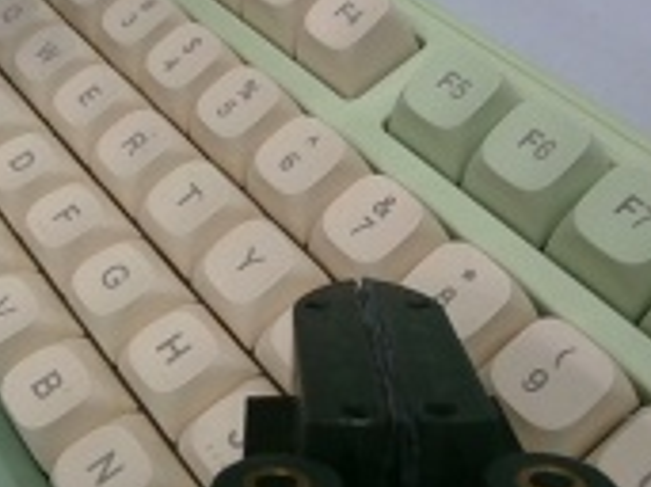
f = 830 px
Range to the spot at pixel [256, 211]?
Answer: about 5.7 inches
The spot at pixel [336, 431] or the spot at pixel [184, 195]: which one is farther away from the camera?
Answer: the spot at pixel [184, 195]
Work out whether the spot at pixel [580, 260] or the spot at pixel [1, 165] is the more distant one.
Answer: the spot at pixel [1, 165]
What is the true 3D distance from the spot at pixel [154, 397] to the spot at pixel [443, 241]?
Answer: about 2.0 inches
